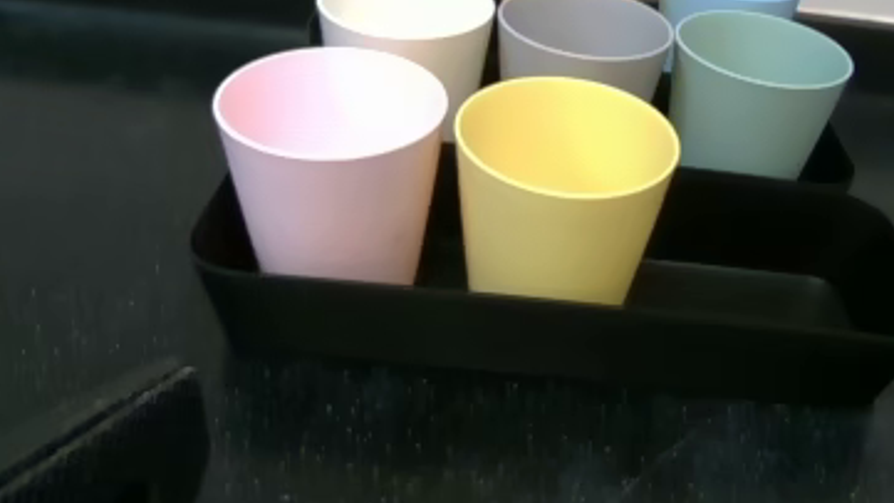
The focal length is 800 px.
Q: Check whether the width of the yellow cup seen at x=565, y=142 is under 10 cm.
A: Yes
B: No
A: A: Yes
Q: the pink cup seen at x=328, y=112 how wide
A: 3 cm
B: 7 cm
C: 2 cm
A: B: 7 cm
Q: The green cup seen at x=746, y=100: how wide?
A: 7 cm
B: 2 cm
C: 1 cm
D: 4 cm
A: A: 7 cm
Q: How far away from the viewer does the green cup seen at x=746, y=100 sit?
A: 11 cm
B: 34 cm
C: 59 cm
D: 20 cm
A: B: 34 cm
